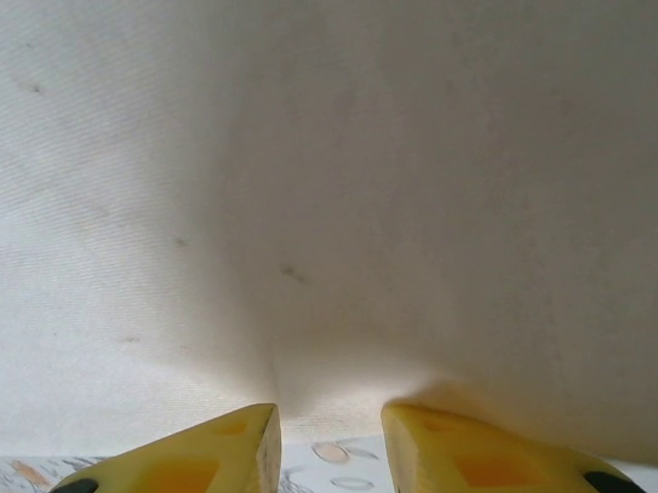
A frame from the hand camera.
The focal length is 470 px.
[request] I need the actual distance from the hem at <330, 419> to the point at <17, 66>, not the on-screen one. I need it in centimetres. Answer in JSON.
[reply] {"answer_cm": 8.4}
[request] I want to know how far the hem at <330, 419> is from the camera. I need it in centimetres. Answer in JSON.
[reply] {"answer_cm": 10.0}
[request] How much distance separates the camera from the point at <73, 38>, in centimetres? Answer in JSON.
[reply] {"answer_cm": 6.3}
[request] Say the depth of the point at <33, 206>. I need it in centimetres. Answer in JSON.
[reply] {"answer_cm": 8.9}
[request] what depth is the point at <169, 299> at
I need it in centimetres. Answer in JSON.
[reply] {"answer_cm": 9.3}
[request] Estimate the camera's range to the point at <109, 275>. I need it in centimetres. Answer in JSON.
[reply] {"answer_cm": 9.5}
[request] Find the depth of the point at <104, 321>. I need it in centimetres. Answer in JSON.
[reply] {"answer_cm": 10.5}
